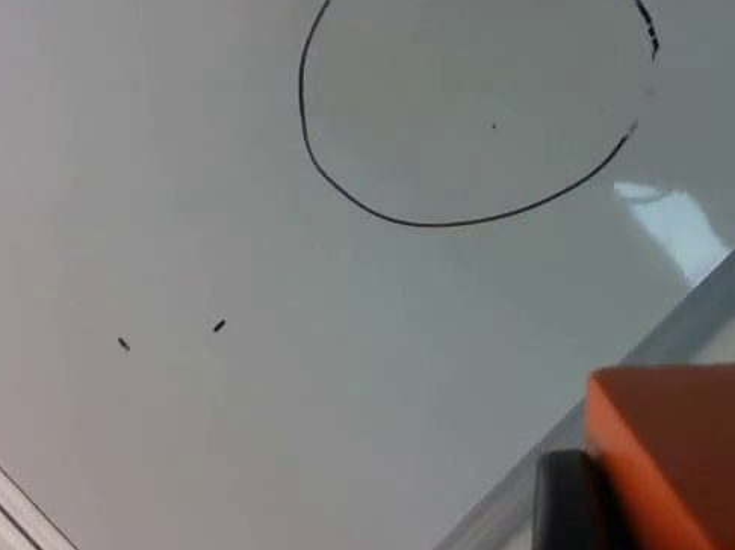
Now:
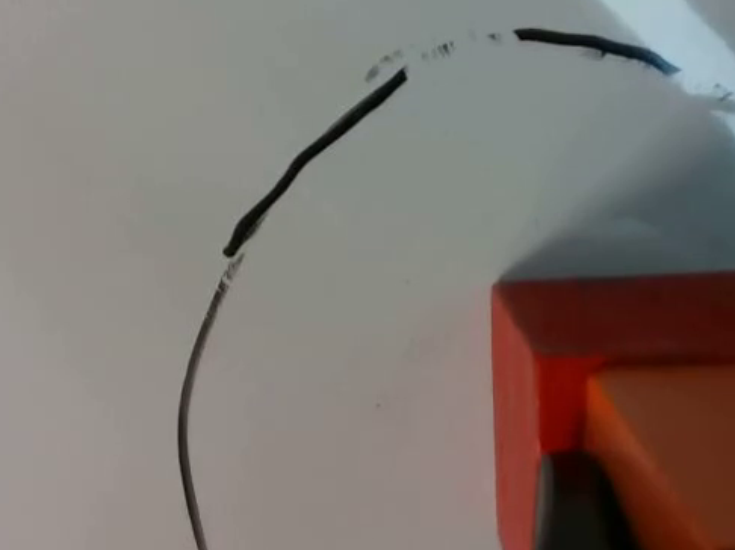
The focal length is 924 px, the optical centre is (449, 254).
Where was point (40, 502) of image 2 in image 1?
[232, 94]
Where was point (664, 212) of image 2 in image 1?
out of view
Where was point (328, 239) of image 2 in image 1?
out of view
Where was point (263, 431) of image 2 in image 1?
[339, 69]
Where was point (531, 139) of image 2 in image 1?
out of view
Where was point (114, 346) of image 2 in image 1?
[276, 24]
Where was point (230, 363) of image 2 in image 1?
[327, 36]
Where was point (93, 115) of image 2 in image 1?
out of view
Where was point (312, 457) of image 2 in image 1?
[361, 84]
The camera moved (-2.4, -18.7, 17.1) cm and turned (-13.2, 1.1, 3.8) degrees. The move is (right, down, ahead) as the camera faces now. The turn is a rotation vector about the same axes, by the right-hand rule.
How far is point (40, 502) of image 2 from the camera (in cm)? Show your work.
Match in image 1: (232, 94)
Lens distortion: small
Corrected for the turn = (232, 94) rotated by (13.2, -1.1, -3.8) degrees = (179, -123)
Shift in y = -123 - 502 = -625 px
Pixels from centre = -123 - 254 = -377 px
Depth = (focal length · move down - pixels from centre · move ahead) / shift = (924 · (-18.7) - (-377) · 17.1) / (-625) = (-17278.8 - (-6446.7)) / (-625) = -10832.1 / (-625) = 17.3 cm
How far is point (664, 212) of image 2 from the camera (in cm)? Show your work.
Match in image 1: out of view, so can't triangulate
Depth ≈ 17.1 cm
